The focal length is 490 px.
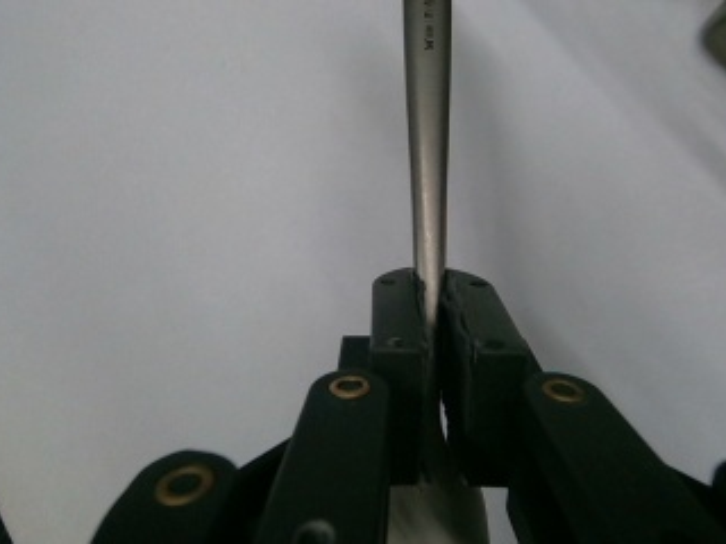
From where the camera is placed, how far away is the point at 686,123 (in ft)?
0.501

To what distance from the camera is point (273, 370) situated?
146 millimetres

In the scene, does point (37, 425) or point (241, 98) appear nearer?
point (37, 425)

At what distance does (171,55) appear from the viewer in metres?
0.176

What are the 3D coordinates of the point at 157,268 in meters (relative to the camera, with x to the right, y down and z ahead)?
(-0.065, -0.001, 0.157)

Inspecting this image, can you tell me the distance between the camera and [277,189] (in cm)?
16.0

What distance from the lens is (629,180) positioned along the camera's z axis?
0.492 ft

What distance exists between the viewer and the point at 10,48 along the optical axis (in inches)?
7.18

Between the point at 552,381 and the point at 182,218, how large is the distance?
12.9 centimetres

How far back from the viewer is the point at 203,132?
167mm

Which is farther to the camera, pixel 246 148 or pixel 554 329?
pixel 246 148

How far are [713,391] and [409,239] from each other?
96 mm

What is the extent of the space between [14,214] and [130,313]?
56 millimetres

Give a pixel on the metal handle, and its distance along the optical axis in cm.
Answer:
(427,137), 9.0 cm

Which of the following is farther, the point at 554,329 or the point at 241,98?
the point at 241,98

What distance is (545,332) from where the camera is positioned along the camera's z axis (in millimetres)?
142

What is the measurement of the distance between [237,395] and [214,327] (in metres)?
0.022

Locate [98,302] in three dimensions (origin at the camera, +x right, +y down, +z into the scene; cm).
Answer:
(-8.3, 1.0, 15.6)
